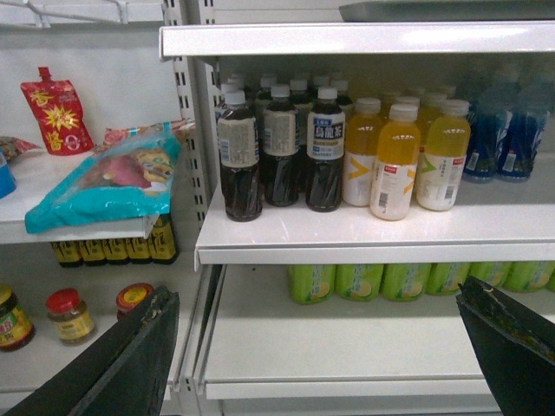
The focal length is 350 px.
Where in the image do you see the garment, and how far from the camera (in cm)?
I'd need a view that shows the garment, and this one doesn't.
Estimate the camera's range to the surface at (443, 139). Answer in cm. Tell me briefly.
The camera is separated from the surface at (443, 139) by 56 centimeters.
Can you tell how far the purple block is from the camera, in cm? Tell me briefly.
There isn't a purple block in this view.
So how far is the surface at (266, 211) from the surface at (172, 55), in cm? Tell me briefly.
As the crow flies, the surface at (266, 211) to the surface at (172, 55) is 31 centimeters.
